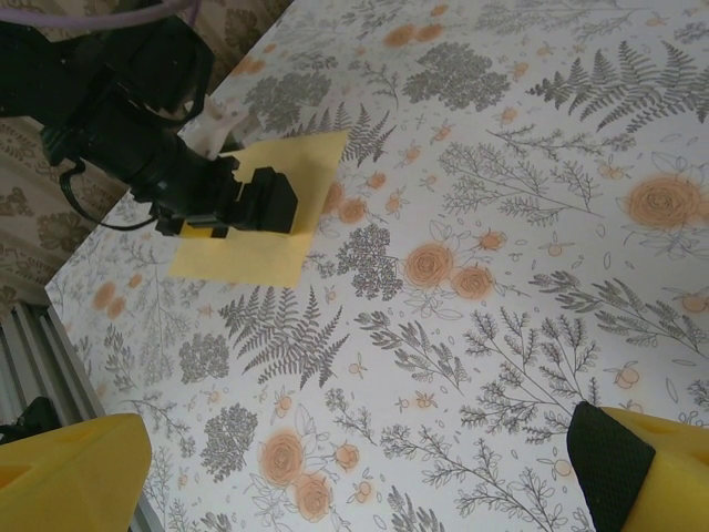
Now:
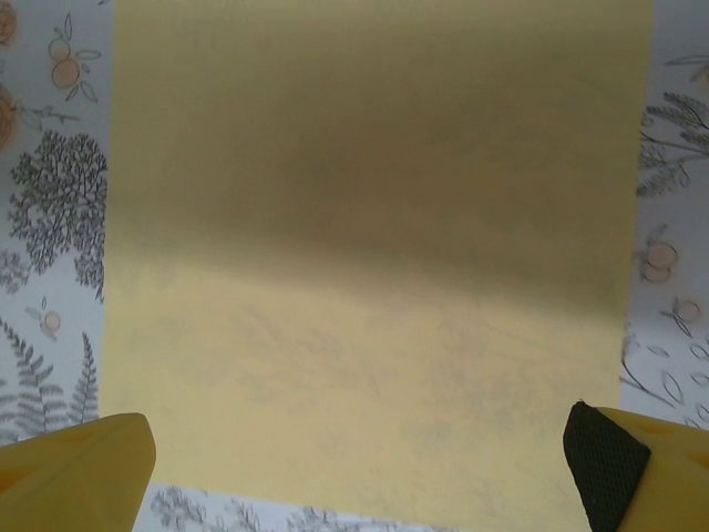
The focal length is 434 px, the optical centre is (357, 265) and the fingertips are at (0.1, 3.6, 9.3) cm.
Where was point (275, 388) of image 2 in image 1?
[411, 362]
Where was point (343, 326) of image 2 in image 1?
[456, 347]
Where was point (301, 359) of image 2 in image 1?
[430, 354]
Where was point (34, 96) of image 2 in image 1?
[375, 209]
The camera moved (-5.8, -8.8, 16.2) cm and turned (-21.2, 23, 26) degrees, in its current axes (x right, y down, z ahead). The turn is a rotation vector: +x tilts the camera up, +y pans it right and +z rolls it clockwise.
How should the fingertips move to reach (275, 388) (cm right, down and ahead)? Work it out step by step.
Same point in image 1: (411, 362)
Lens distortion: small
With the camera's turn undone = (411, 362) rotated by (21.2, -23, -26) degrees = (239, 210)
Parallax in y = 210 - 388 = -178 px
Pixels from centre = 210 - 265 = -55 px
Depth = (focal length * move down - pixels from centre * move ahead) / parallax = (434 * (-8.8) - (-55) * 16.2) / (-178) = (-3819.2 - (-891)) / (-178) = -2928.2 / (-178) = 16.5 cm
Right of the camera = (x - centre x) * depth / focal length = (275 - 357) * 16.5 / 434 = -3.1 cm
Down from the camera = (y - centre y) * depth / focal length = (388 - 265) * 16.5 / 434 = 4.7 cm
Offset = (right, down, depth) - fingertips = (-3.1, 4.7, 16.5) - (0.1, 3.6, 9.3) = (-3.2, 1.1, 7.2) cm
Between the fingers? no
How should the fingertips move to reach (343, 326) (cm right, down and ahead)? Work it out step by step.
Same point in image 1: (456, 347)
Lens distortion: small
With the camera's turn undone = (456, 347) rotated by (21.2, -23, -26) degrees = (272, 176)
Parallax in y = 176 - 326 = -150 px
Pixels from centre = 176 - 265 = -89 px
Depth = (focal length * move down - pixels from centre * move ahead) / parallax = (434 * (-8.8) - (-89) * 16.2) / (-150) = (-3819.2 - (-1441.8)) / (-150) = -2377.4 / (-150) = 15.8 cm
Right of the camera = (x - centre x) * depth / focal length = (343 - 357) * 15.8 / 434 = -0.5 cm
Down from the camera = (y - centre y) * depth / focal length = (326 - 265) * 15.8 / 434 = 2.2 cm
Offset = (right, down, depth) - fingertips = (-0.5, 2.2, 15.8) - (0.1, 3.6, 9.3) = (-0.6, -1.4, 6.5) cm
Between the fingers? no
